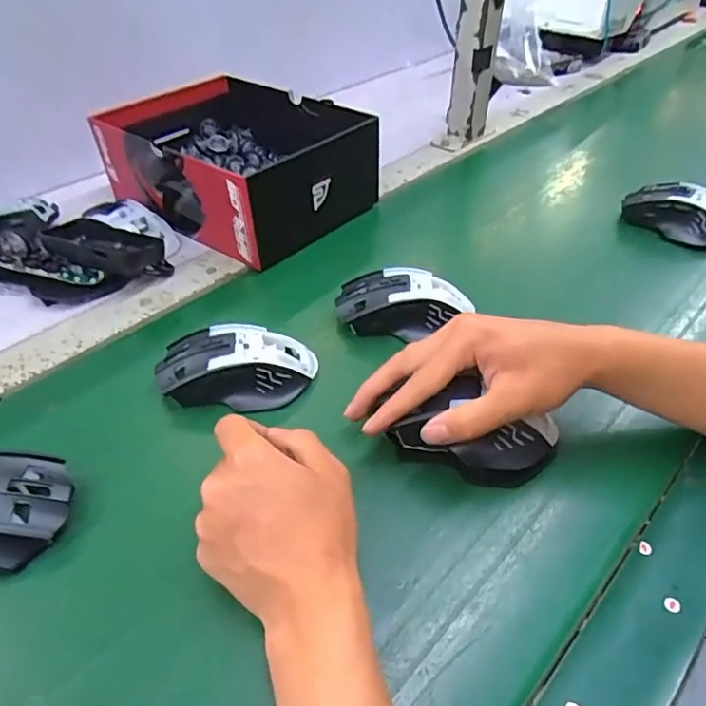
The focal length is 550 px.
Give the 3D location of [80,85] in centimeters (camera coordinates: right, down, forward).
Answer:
(-54.0, -51.8, 118.6)

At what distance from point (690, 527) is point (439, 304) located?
237 mm

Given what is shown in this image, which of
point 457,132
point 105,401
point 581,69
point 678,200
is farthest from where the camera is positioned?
point 581,69

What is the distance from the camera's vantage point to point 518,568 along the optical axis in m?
0.298

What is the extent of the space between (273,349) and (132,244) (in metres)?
0.211

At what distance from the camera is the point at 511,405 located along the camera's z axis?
1.022ft

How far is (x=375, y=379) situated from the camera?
0.366 m

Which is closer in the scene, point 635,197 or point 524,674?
point 524,674

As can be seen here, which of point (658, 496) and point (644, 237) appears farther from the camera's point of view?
point (644, 237)

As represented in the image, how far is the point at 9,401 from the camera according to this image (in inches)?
16.14

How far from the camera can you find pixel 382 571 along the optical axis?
30.3 cm

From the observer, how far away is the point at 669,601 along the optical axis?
282 millimetres

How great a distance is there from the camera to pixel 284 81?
3.726 feet

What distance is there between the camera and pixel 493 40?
698mm

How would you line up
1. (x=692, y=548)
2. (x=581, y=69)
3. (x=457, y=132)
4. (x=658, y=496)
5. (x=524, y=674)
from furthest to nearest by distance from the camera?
(x=581, y=69) > (x=457, y=132) > (x=658, y=496) > (x=692, y=548) > (x=524, y=674)

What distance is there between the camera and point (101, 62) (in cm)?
114.2

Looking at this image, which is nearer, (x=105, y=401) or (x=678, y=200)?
(x=105, y=401)

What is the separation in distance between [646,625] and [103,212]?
570 mm

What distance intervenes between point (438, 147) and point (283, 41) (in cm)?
49.9

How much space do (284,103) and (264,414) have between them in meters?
0.419

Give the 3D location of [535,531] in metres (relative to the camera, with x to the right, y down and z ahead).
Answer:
(0.111, 0.110, 0.317)

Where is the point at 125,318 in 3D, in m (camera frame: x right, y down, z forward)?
(-0.194, -0.025, 0.485)

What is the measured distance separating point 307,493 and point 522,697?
0.480ft
